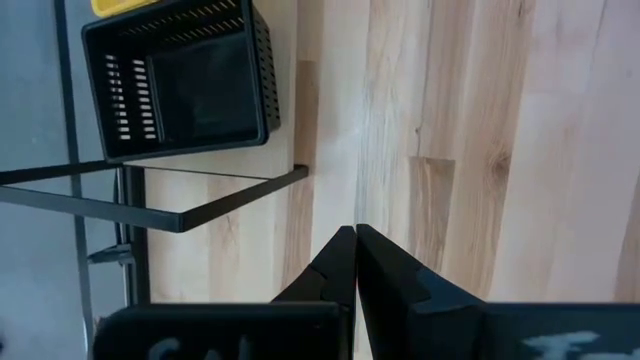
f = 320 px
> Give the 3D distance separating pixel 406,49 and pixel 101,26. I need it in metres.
About 0.254 metres
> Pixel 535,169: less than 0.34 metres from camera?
Yes
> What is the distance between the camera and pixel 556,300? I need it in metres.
About 0.278 metres
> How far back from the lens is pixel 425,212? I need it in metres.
About 0.302 metres
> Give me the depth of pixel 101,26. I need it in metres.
About 0.258 metres
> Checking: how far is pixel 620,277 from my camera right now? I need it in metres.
About 0.260 metres
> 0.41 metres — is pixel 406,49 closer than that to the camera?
Yes
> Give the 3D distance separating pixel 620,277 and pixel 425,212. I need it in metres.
About 0.159 metres
